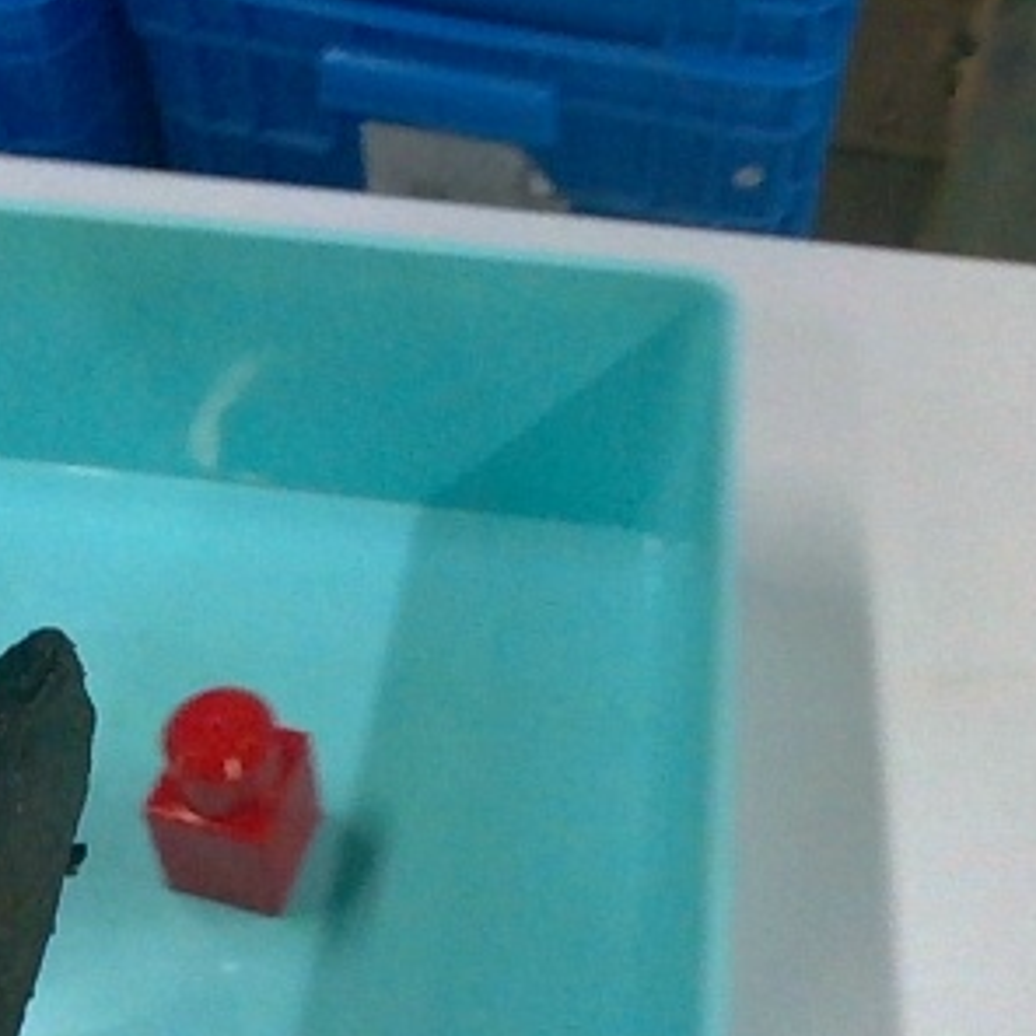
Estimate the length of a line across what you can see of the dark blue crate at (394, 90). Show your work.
Real span ~ 30.5 cm
Edges: (149, 66), (828, 134)
Span in pixels = sqrt((828 - 149)**2 + (134 - 66)**2) = 682 px
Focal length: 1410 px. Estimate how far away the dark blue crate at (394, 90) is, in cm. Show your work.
Distance from the camera = focal length * real span / span in pixels = 1410 * 30.5 / 682 = 63.1 cm
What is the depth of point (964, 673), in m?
0.410
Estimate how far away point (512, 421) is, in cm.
41.4
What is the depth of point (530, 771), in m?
0.376
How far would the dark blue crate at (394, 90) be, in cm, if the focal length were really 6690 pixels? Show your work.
Distance from the camera = focal length * real span / span in pixels = 6690 * 30.5 / 682 = 299.2 cm
